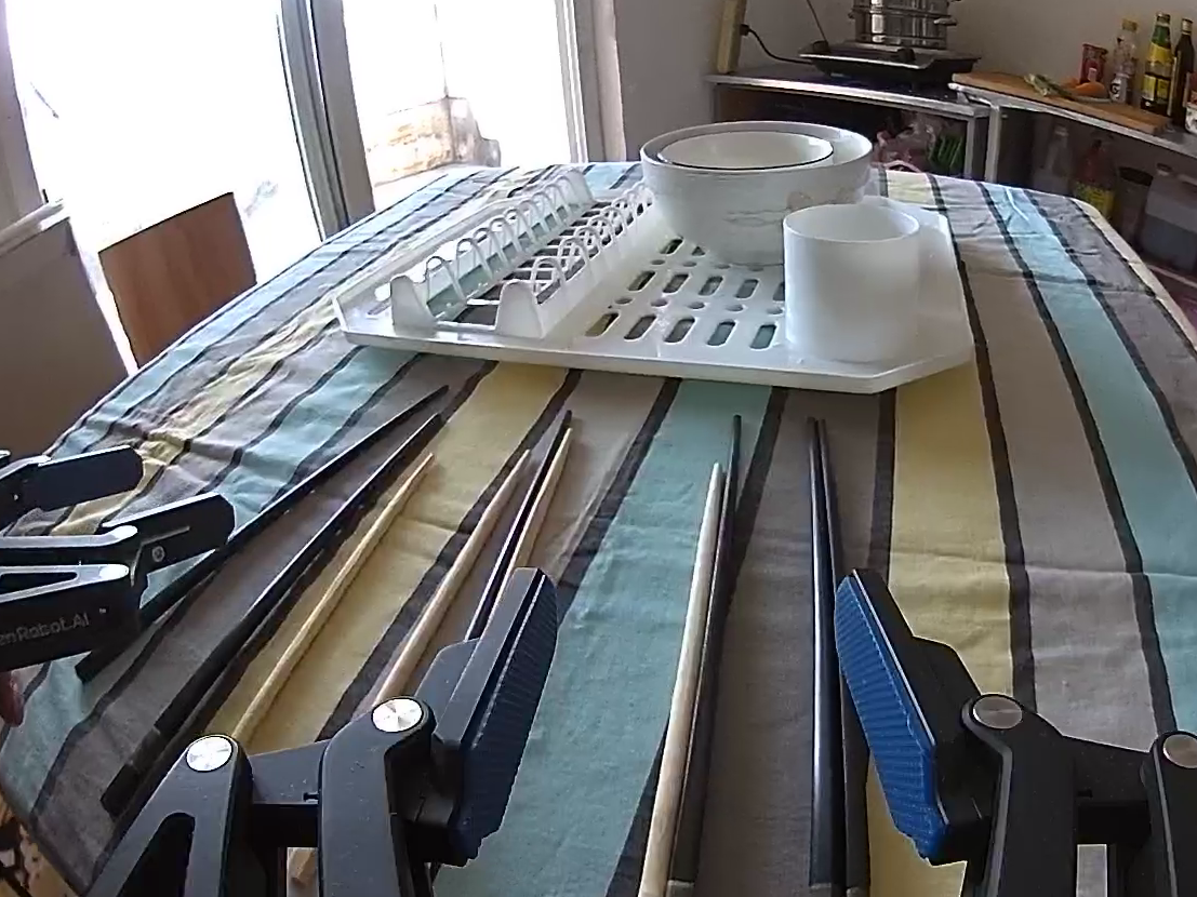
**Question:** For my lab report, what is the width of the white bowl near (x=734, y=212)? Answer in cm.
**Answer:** 13.0 centimetres, roughly.

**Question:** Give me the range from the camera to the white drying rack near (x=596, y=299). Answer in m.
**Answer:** The depth is 0.397 metres.

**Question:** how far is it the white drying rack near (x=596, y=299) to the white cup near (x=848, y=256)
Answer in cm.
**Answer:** About 16.9 centimetres, straight-line.

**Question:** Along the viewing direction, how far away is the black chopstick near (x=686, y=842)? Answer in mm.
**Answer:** I'd say 147 millimetres.

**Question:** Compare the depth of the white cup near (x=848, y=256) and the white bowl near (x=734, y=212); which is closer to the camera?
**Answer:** It's the white cup.

